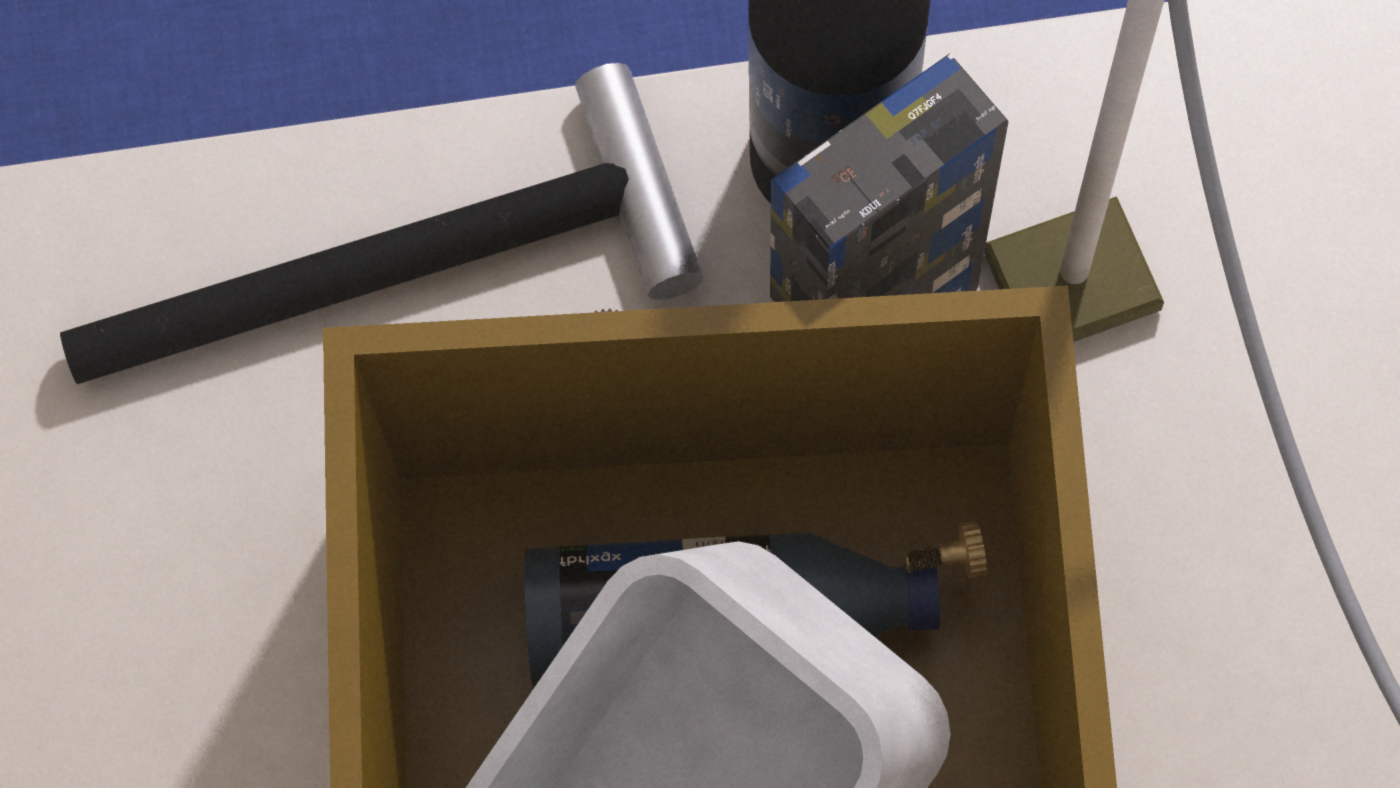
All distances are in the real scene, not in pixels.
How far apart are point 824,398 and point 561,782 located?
200mm

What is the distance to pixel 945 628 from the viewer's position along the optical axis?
1.386 meters

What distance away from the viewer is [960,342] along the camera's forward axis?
1280 millimetres

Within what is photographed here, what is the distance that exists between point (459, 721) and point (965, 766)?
0.223m

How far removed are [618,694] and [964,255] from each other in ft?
0.852

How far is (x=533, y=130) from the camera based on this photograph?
4.823 ft

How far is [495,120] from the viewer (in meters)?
1.472

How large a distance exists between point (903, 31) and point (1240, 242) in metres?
0.250

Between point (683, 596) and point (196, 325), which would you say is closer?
point (683, 596)

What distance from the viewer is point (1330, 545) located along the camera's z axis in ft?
3.870

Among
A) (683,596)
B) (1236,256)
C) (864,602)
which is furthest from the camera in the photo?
(864,602)

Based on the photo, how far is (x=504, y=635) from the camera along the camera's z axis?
138.8cm

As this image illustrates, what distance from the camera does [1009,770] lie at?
136.5cm

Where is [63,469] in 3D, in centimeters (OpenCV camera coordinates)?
(-28.9, 3.4, 142.0)

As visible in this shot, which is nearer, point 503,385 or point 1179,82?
point 503,385

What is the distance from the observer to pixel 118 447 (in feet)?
4.669

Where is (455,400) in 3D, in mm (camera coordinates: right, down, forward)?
(-103, 3, 1315)
